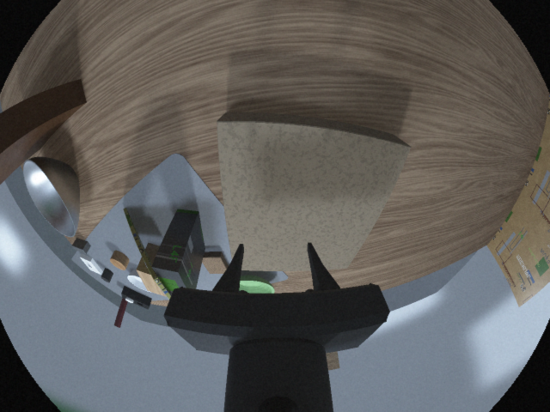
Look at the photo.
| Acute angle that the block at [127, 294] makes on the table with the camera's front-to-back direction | 49° |
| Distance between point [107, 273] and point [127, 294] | 4.2 inches |
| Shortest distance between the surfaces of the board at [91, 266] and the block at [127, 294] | 3.3 inches |
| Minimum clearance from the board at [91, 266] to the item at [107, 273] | 1.0 inches |
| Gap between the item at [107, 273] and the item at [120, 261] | 5.0 inches |
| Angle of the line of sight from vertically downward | 40° |
